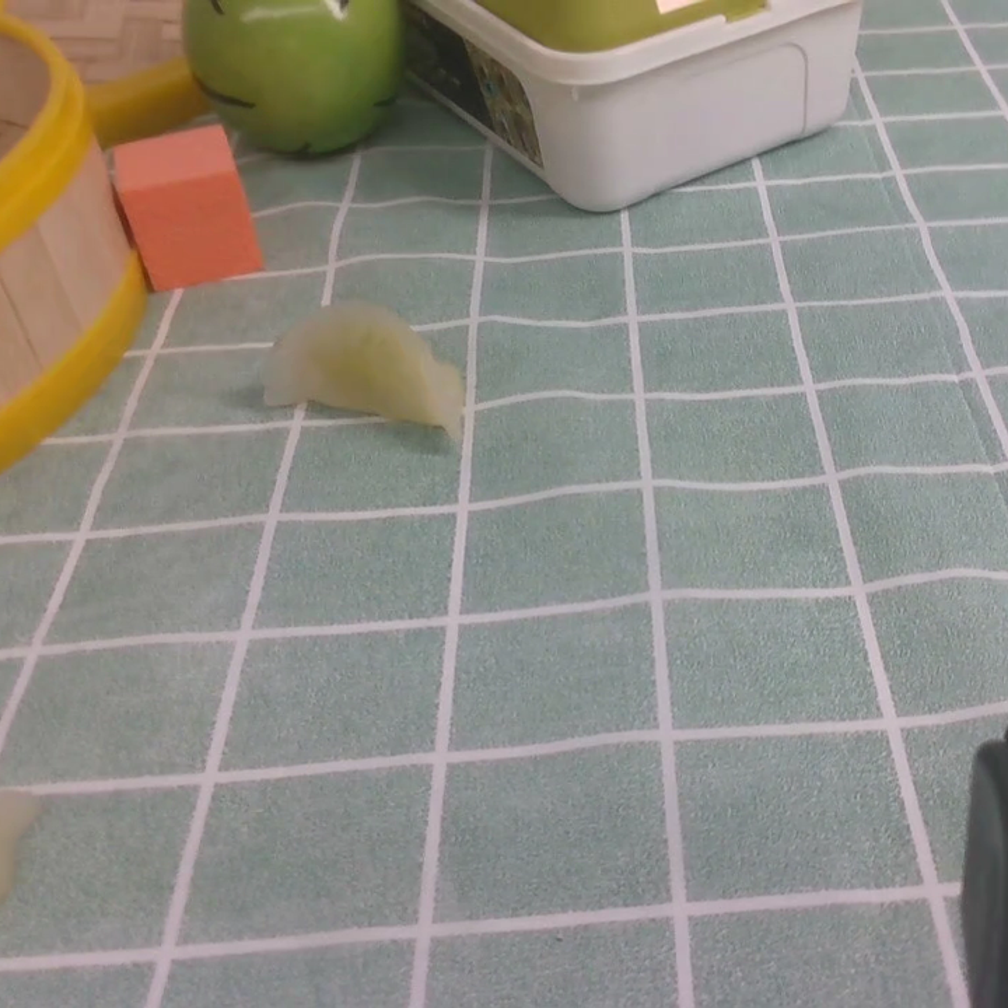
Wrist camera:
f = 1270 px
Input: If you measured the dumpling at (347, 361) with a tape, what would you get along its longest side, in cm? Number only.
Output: 5.2
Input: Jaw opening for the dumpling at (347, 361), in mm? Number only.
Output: 31
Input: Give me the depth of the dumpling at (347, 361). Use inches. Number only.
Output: 13.7
